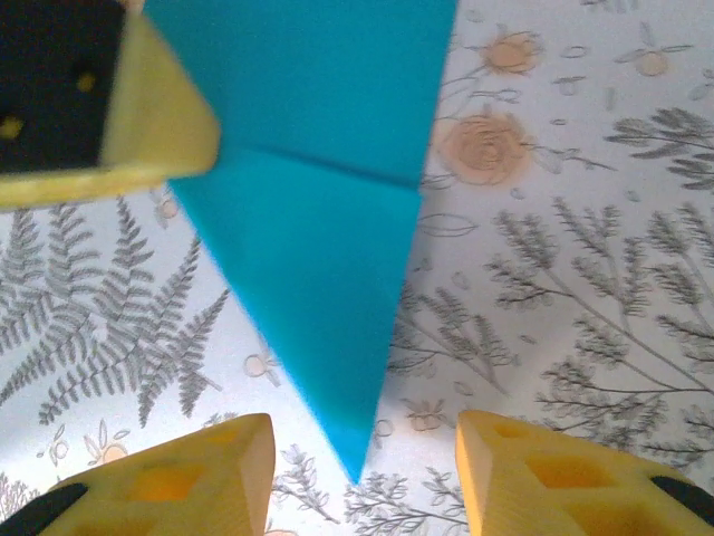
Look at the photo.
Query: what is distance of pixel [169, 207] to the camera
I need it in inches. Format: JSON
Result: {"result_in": 7.0}
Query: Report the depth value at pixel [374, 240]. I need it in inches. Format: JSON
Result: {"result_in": 6.2}
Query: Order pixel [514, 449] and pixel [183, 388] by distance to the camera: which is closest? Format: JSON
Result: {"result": "pixel [514, 449]"}
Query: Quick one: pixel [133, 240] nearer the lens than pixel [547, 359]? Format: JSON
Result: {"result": false}
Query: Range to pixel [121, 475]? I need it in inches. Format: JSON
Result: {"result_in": 2.6}
